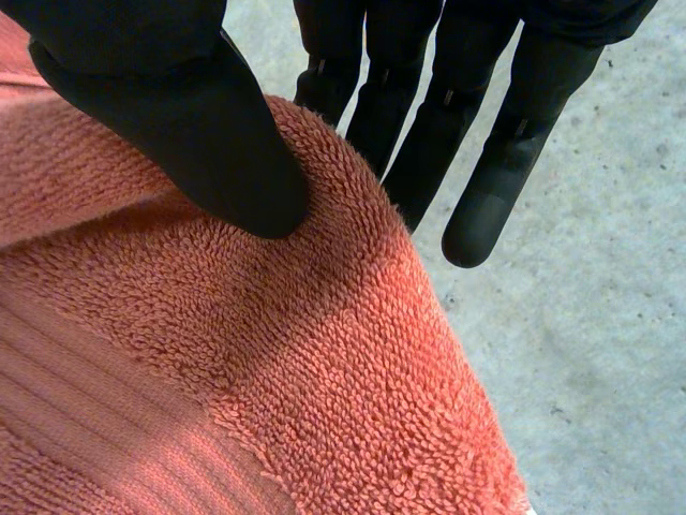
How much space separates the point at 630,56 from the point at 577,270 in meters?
0.279

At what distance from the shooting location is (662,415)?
52.3 centimetres

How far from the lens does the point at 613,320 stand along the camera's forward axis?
0.542 metres

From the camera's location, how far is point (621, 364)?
540 mm

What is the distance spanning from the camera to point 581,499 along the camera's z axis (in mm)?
560

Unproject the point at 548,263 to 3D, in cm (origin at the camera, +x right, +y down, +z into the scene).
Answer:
(28.4, 1.3, 57.1)

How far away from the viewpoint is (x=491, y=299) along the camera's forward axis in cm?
60.1

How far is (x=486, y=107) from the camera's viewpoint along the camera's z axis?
23.55 inches

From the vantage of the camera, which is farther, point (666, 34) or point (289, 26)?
point (289, 26)

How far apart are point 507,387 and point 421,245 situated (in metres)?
0.236

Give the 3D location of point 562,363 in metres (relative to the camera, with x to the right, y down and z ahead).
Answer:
(0.301, 0.148, 0.567)

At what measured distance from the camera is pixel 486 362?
605mm

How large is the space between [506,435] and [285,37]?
0.726 metres

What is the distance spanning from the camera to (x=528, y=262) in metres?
0.581

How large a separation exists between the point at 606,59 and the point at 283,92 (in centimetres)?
48.2

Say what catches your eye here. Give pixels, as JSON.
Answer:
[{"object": "towel", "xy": [267, 377]}]

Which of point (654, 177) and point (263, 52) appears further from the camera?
point (263, 52)
